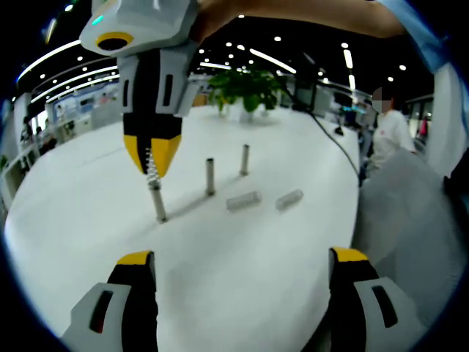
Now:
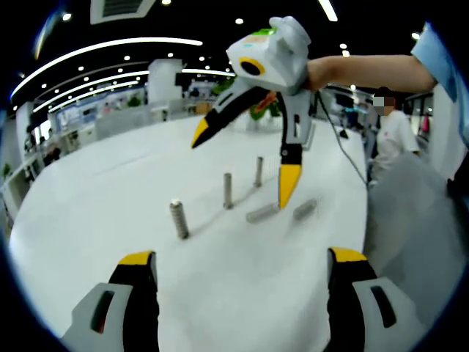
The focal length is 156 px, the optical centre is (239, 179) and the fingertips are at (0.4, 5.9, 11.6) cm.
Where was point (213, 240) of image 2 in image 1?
[191, 224]
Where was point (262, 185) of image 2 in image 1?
[248, 174]
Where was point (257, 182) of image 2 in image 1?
[243, 171]
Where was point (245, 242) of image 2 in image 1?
[224, 228]
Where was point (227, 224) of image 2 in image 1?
[208, 209]
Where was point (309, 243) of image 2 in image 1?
[294, 235]
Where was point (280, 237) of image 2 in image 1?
[262, 225]
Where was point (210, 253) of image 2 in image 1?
[187, 237]
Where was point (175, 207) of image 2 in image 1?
[154, 188]
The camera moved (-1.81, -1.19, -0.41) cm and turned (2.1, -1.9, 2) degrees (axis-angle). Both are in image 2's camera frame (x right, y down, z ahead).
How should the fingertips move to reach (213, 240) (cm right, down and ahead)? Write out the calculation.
In image 1: (191, 224)
Lens distortion: too large to triangulate
Depth ≈ 18.6 cm
Right of the camera ≈ -3.2 cm
Down from the camera ≈ 7.7 cm
From the fingertips = (right, down, depth) - fingertips = (-3.2, 7.7, 18.6) - (0.4, 5.9, 11.6) = (-3.6, 1.8, 7.0) cm
Would the fingertips close on that exact spot? no
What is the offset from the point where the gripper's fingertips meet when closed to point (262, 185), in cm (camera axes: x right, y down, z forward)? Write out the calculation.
In image 1: (248, 174)
Lens distortion: small
With the camera's turn undone = (248, 174) rotated by (-2.1, 1.9, -2) degrees = (253, 179)
Disparity in x = 253 - 262 = -9 px, too small to triangulate
Depth ≈ 30.2 cm
Right of the camera ≈ 4.6 cm
Down from the camera ≈ 1.2 cm
From the fingertips = (right, down, depth) - fingertips = (4.6, 1.2, 30.2) - (0.4, 5.9, 11.6) = (4.2, -4.7, 18.6) cm
Would the fingertips close on that exact spot? no
